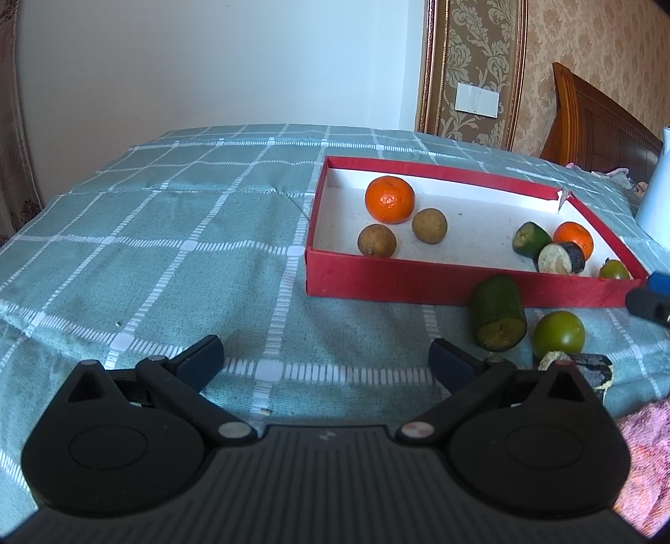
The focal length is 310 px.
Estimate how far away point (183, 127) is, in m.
0.755
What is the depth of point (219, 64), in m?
0.680
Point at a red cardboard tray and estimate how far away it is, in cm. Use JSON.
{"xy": [485, 208], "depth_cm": 31.2}
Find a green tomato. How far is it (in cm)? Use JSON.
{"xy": [559, 331], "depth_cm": 13.4}
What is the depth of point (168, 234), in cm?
24.8
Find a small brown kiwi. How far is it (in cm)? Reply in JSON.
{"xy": [375, 239], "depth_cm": 21.0}
